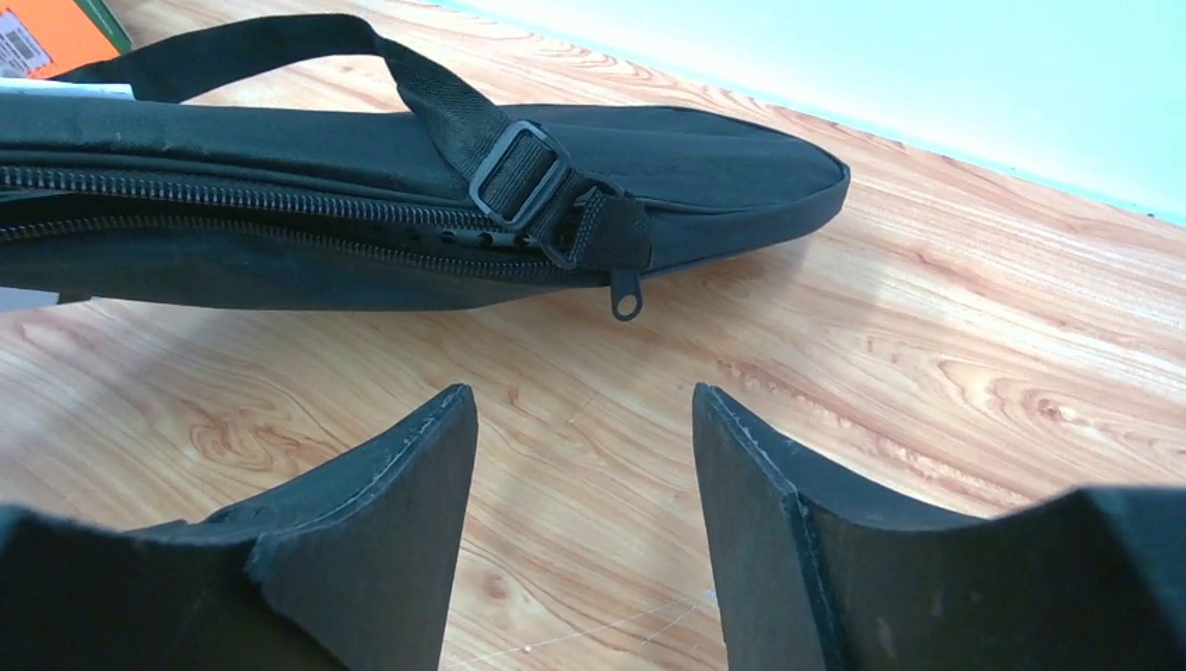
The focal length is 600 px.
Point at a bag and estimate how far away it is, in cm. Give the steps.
Pixel: (467, 203)
Edges: (420, 309), (427, 59)
Size in the image = sqrt((427 - 420)**2 + (309 - 59)**2) = 250 px
Real size ~ 8.1 cm
Depth = focal length * real size / size in the image = 600 * 8.1 / 250 = 19.4 cm
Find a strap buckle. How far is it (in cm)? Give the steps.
Pixel: (550, 185)
Edges: (488, 217), (550, 134)
Size in the image = sqrt((550 - 488)**2 + (217 - 134)**2) = 104 px
Real size ~ 2.9 cm
Depth = focal length * real size / size in the image = 600 * 2.9 / 104 = 16.7 cm
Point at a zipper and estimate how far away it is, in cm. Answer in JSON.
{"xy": [281, 201], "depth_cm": 16.1}
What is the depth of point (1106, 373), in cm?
27.7
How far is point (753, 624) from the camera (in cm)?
9.9
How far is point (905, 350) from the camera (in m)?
0.29
